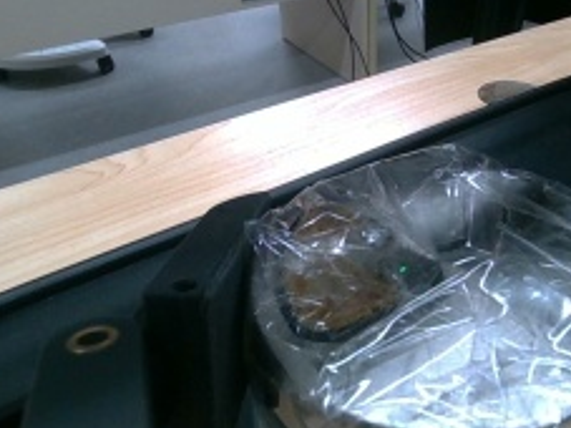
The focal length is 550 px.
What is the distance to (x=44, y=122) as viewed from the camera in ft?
6.11

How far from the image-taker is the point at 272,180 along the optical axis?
0.32 meters

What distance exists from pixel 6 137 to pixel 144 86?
478mm

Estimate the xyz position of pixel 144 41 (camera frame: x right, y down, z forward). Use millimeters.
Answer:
(-590, -738, 2421)

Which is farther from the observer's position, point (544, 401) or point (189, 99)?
point (189, 99)

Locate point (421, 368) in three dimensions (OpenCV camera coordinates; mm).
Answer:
(16, 18, 63)

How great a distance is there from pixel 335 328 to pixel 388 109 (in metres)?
0.33

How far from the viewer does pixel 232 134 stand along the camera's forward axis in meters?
0.37

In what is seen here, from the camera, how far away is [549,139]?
301mm

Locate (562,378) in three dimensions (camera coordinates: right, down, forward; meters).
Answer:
(0.033, 0.020, 0.061)

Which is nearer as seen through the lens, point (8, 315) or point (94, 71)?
point (8, 315)

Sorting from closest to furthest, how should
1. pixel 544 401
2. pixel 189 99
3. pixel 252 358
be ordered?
pixel 544 401
pixel 252 358
pixel 189 99

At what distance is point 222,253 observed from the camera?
82mm

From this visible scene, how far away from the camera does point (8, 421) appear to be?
73mm

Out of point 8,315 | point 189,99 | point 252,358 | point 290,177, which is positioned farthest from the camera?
point 189,99

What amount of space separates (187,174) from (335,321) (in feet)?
0.89

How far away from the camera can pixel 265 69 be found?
2104mm

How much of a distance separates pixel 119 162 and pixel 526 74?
0.31m

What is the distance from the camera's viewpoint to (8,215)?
1.040 feet

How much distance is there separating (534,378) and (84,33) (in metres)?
1.52

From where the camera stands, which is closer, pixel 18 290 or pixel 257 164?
pixel 18 290

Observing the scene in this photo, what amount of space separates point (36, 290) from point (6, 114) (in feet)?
6.20

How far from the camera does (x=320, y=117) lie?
37.2 cm
